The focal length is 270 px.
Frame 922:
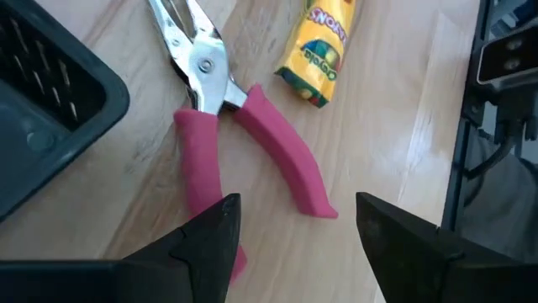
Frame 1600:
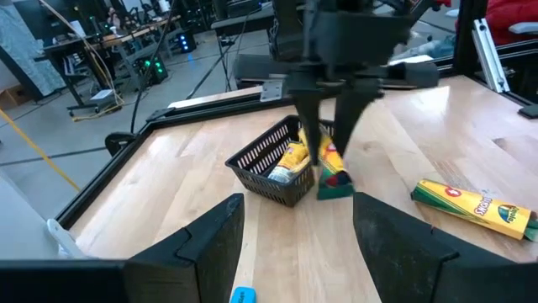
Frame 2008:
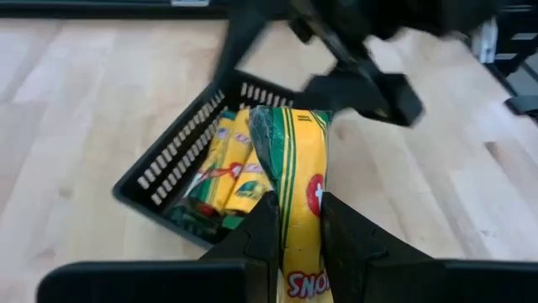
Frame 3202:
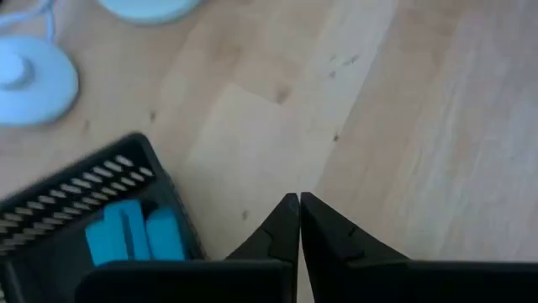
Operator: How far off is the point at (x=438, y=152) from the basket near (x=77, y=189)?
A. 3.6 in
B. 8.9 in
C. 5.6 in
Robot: B
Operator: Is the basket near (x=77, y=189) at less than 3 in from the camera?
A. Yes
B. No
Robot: B
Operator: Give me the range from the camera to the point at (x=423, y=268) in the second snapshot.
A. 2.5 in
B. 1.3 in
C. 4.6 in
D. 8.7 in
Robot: A
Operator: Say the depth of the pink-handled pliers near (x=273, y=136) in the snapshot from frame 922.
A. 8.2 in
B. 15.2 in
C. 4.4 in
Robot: C
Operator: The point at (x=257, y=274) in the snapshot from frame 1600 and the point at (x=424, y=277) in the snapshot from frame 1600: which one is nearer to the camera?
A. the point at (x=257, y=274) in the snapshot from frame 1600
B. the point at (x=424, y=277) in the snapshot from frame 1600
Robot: B
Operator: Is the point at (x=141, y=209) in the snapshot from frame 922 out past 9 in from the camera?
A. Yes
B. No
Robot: B
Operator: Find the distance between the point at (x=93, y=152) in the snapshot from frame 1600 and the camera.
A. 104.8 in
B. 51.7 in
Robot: A
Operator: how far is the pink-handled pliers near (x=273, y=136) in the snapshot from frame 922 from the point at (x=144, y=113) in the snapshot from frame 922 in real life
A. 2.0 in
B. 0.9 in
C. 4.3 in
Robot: A
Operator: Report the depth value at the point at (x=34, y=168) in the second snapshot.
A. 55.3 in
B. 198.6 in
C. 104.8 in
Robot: C
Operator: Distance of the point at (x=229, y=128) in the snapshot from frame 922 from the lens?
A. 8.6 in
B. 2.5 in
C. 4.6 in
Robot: C
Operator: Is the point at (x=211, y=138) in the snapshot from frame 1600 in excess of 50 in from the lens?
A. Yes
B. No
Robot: B
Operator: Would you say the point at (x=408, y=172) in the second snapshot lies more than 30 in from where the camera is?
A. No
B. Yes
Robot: A
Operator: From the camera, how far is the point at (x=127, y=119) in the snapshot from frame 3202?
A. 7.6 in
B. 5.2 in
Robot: A
